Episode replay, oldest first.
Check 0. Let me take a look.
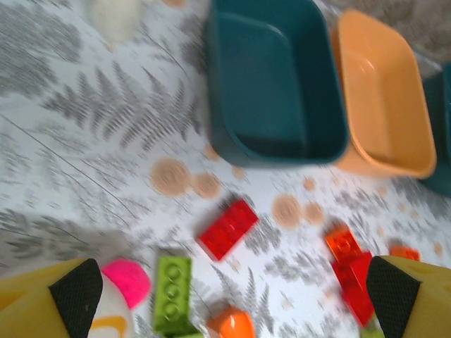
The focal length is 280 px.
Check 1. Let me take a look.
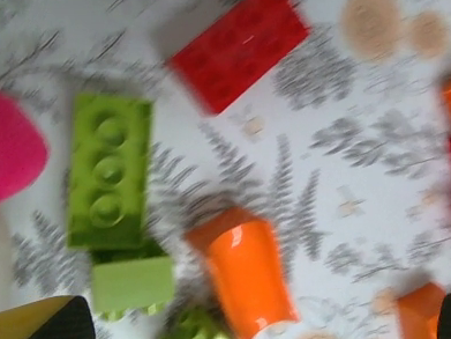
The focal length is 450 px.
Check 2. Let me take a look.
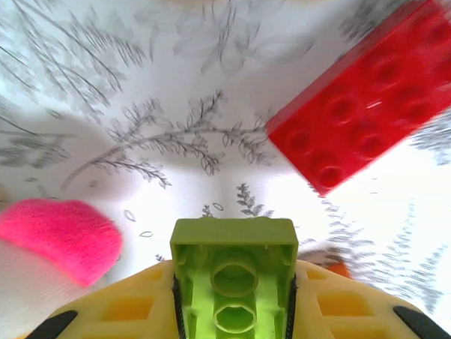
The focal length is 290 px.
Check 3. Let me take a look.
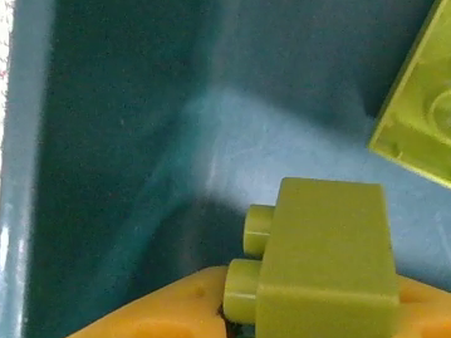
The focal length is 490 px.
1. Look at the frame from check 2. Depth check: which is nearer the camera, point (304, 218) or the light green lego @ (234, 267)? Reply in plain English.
Between point (304, 218) and the light green lego @ (234, 267), the lens is nearest to the light green lego @ (234, 267).
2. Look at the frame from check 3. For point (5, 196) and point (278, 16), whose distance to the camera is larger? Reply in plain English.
Of point (5, 196) and point (278, 16), the more remote from the camera is point (278, 16).
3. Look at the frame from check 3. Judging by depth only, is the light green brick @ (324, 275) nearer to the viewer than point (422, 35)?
yes
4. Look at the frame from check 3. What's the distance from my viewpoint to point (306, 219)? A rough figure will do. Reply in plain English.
The camera depth at point (306, 219) is 0.08 meters.
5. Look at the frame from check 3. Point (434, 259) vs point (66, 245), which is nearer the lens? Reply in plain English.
Measured from the camera, the closer of point (434, 259) and point (66, 245) is point (66, 245).
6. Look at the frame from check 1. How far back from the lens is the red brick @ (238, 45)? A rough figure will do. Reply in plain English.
In camera coordinates, the red brick @ (238, 45) has a depth of 0.20 meters.
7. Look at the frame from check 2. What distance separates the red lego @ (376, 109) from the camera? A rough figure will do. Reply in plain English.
Along the camera's viewing axis, the red lego @ (376, 109) is 0.09 meters out.
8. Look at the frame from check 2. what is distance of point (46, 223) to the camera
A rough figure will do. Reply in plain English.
The camera's distance to point (46, 223) comes out to 0.10 meters.
